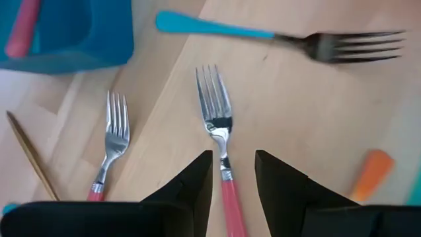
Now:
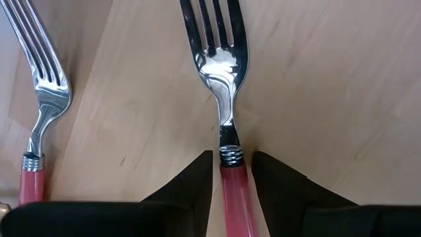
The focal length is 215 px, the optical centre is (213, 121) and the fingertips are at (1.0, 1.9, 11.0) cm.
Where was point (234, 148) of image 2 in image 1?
[229, 170]
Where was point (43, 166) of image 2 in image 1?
[103, 190]
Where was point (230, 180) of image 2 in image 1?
[227, 189]
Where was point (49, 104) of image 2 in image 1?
[114, 148]
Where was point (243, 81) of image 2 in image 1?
[231, 131]
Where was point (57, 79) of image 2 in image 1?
[122, 130]
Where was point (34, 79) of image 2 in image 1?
[107, 131]
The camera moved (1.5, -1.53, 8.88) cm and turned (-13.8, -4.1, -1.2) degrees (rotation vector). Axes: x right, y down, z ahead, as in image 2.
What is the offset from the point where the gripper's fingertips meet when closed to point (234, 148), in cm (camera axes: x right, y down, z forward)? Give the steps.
In image 1: (229, 170)
Lens distortion: small
Without the rotation = (229, 170) rotated by (13.8, 4.1, 1.2) degrees = (244, 118)
Parallax in y = 118 - 148 = -30 px
Pixels from centre = 118 - 121 = -3 px
Depth = (focal length * move down - pixels from centre * move ahead) / parallax = (215 * (-1.53) - (-3) * 8.88) / (-30) = (-328.95 - (-26.64)) / (-30) = -302.31 / (-30) = 10.1 cm
Right of the camera = (x - centre x) * depth / focal length = (234 - 213) * 10.1 / 215 = 1.0 cm
Down from the camera = (y - centre y) * depth / focal length = (148 - 121) * 10.1 / 215 = 1.3 cm
Offset = (right, down, depth) - fingertips = (1.0, 1.3, 10.1) - (1.0, 1.9, 11.0) = (0.0, -0.6, -0.9) cm
If I closed now, would that point be between the fingertips? yes
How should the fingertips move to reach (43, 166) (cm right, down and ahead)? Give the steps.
In image 1: (103, 190)
Lens distortion: small
Without the rotation = (103, 190) rotated by (13.8, 4.1, 1.2) degrees = (125, 133)
Parallax in x = 125 - 43 = 82 px
Pixels from centre = 125 - 213 = -88 px
Depth = (focal length * move right - pixels from centre * move ahead) / parallax = (215 * 1.5 - (-88) * 8.88) / 82 = (322.5 - (-781.44)) / 82 = 1103.94 / 82 = 13.5 cm
Right of the camera: about -10.9 cm
Down from the camera: about 2.9 cm
Offset = (right, down, depth) - fingertips = (-10.9, 2.9, 13.5) - (1.0, 1.9, 11.0) = (-11.9, 1.0, 2.5) cm
If I closed now, would that point be between the fingertips? no
